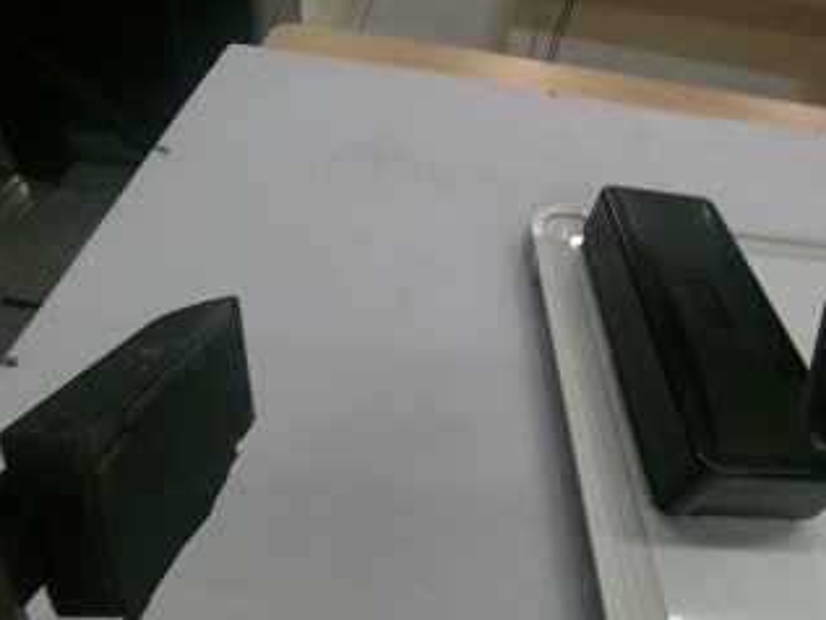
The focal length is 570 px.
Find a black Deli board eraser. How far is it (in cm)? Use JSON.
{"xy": [710, 366], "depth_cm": 16.3}
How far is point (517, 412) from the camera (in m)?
0.185
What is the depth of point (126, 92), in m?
1.132
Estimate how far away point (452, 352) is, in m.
0.199
